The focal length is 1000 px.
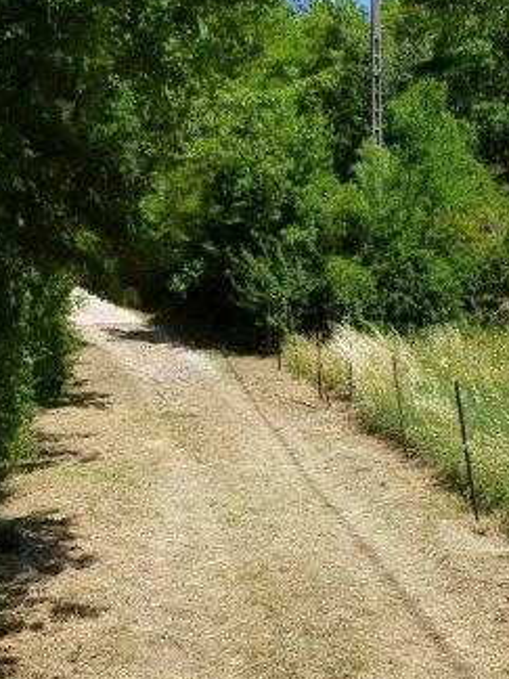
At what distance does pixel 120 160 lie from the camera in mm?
8212

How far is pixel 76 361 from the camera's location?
20.7 m

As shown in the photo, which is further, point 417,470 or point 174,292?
point 174,292

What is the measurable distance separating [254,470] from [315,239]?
981cm

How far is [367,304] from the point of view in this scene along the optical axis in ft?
66.2

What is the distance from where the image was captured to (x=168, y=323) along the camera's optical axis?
2739cm

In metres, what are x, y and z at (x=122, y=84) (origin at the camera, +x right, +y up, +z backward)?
(-1.03, 1.99, -8.22)

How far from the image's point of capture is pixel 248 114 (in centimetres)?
1846

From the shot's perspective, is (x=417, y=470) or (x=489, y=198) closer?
(x=417, y=470)

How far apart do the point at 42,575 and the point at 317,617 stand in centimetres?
263

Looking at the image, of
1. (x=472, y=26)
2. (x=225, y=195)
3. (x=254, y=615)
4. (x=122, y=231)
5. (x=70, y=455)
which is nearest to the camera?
(x=254, y=615)

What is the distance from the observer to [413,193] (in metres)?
21.0

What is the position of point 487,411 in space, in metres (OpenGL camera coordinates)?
(2.83, -0.88, -12.13)

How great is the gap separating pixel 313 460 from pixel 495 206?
14152 mm

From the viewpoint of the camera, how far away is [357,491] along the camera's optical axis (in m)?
10.9

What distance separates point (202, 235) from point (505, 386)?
10061mm

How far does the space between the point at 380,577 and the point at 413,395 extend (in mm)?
5399

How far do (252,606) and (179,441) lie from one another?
6303 mm

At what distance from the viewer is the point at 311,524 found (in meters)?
9.77

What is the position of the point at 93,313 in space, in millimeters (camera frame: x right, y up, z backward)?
(-4756, 740, -30120)

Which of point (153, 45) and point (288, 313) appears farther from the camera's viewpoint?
point (288, 313)

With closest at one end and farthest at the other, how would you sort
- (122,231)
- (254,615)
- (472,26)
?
(254,615), (122,231), (472,26)

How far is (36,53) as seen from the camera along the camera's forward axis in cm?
686
